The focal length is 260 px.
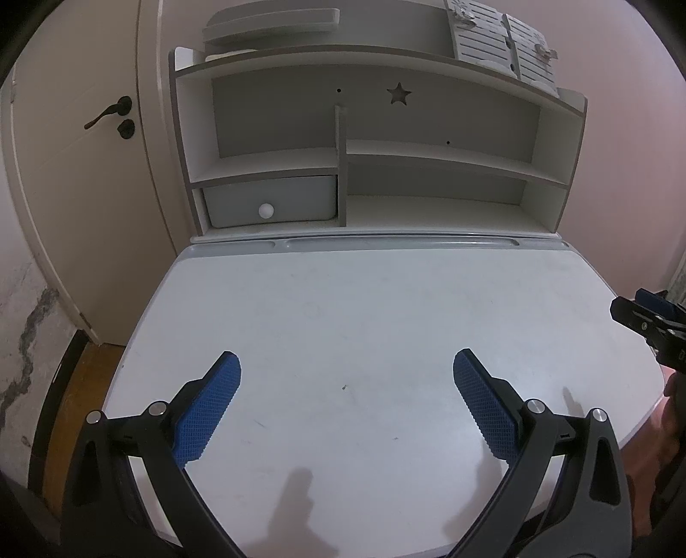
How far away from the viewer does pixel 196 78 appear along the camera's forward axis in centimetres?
29.5

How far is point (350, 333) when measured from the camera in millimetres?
264

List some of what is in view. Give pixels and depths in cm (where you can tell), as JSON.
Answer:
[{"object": "star cut-out", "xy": [398, 93], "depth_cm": 40.7}, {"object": "door", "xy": [81, 171]}]

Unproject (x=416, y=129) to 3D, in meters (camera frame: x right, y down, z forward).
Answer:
(0.147, -0.300, 0.455)

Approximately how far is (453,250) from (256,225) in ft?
1.081

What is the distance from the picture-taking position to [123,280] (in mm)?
665

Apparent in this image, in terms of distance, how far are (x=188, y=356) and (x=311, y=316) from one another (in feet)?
0.471

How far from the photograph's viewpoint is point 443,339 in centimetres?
25.6

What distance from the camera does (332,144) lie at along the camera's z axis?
47.1 centimetres

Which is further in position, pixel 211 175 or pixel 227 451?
pixel 211 175

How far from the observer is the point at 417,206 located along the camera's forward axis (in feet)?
1.659

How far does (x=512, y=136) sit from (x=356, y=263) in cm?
49.3

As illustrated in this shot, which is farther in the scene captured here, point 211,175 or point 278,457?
point 211,175

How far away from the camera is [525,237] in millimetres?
433

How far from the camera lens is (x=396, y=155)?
1.178 feet

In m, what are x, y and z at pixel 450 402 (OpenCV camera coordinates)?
(0.094, 0.109, 0.201)

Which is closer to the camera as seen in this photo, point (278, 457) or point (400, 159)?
point (278, 457)

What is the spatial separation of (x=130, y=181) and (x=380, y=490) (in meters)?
0.776
